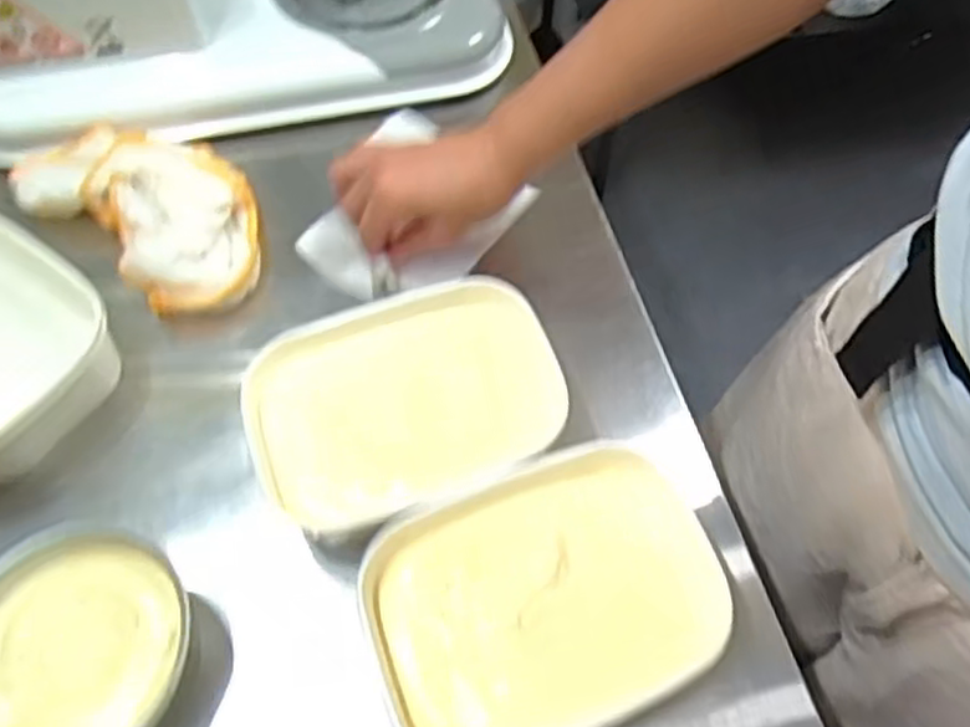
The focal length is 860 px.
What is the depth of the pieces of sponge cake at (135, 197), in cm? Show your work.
Edge pixels: (42, 149), (241, 303)
Physical span ≈ 16.5 cm
Span in the image = √((241 − 42)² + (303 − 149)²) = 252 px
Distance = focal length × physical span / span in the image = 860 × 16.5 / 252 = 56.3 cm
